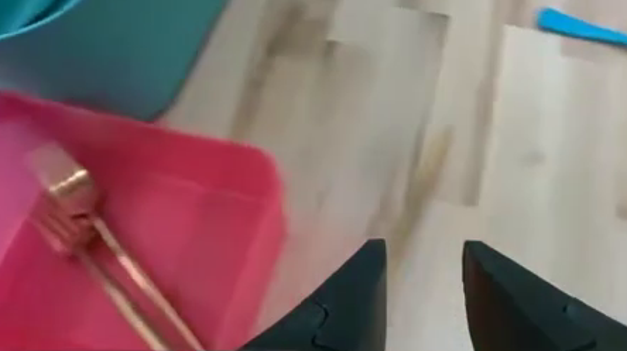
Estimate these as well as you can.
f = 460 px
Determine if the end effector, advanced 80 mm along its pointing direction, would still be short of the red plastic bin @ [192, 188]. Yes.
Should the hand be moved left or right to match up with the red plastic bin @ [192, 188]? left
how far till the fingertips are even with the teal plastic bin @ [102, 57]
[millimeters] Digits only. 155
How much reach is still needed along the approach axis to get level with the gold fork @ [67, 181]? [millimeters] Digits only. 173
Please give the horizontal and the vertical move that line up the jaws with the teal plastic bin @ [102, 57]. [millimeters] left 162 / up 34
